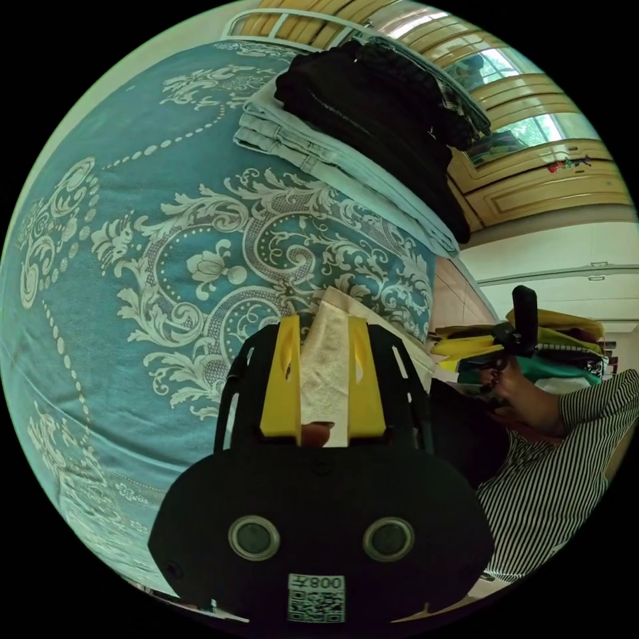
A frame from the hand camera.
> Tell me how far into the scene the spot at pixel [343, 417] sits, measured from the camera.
about 0.359 m
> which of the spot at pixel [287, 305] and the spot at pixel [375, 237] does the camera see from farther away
the spot at pixel [375, 237]
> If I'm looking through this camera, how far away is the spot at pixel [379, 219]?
about 0.427 m
